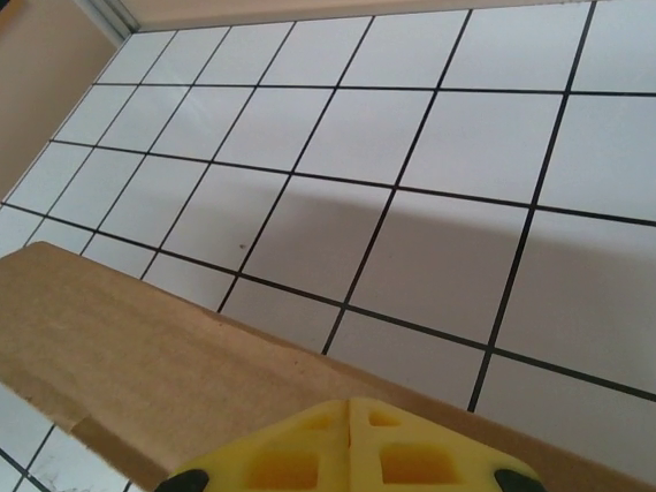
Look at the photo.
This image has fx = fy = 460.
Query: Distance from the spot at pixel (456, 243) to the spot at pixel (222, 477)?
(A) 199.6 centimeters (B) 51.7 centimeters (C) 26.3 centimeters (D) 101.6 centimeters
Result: (C)
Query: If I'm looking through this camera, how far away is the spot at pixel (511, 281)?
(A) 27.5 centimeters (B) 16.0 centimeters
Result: (A)
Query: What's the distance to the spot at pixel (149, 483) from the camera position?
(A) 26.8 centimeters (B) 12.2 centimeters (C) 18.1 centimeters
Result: (B)
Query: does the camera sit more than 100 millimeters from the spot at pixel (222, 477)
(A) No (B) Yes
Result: (A)
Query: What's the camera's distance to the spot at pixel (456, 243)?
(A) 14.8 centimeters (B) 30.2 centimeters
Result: (B)
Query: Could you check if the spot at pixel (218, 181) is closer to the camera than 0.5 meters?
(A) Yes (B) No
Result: (A)
